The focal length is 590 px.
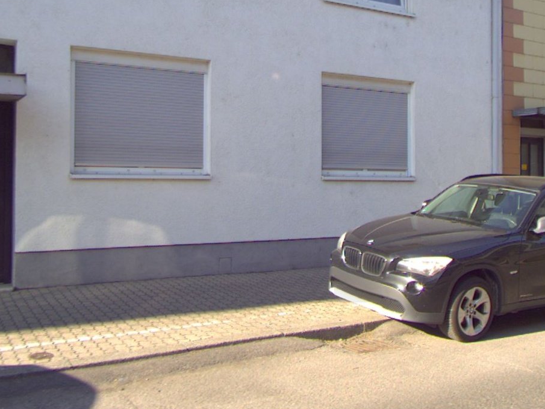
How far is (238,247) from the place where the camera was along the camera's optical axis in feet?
28.6

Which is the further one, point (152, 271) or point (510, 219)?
point (510, 219)

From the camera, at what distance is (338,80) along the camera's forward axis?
9.59 m

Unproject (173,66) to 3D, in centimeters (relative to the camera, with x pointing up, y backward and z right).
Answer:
(187, -823, -140)

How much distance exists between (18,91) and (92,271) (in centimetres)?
243

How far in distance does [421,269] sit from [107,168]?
425 cm

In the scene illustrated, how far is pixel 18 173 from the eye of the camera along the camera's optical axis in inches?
282

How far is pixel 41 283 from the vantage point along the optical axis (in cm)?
736

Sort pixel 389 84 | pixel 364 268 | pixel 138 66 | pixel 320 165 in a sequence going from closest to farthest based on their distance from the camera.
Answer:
pixel 364 268, pixel 138 66, pixel 320 165, pixel 389 84

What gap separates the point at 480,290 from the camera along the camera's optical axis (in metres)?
5.96

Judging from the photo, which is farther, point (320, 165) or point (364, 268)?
point (320, 165)

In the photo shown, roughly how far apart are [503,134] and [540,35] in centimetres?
226

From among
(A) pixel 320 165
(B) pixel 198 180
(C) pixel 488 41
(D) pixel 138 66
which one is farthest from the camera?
(C) pixel 488 41

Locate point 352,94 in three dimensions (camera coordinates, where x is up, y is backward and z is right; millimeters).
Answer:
(1767, -9807, 1323)

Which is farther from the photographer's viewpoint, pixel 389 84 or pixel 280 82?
pixel 389 84

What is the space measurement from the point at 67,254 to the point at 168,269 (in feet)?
4.48

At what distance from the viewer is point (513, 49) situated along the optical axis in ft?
38.1

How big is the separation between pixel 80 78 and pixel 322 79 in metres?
3.84

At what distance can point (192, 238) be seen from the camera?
834 cm

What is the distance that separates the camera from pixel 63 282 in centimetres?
752

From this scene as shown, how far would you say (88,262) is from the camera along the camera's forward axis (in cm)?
766

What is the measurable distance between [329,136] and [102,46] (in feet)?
12.6

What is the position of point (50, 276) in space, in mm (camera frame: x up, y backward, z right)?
(-868, -7434, -2805)
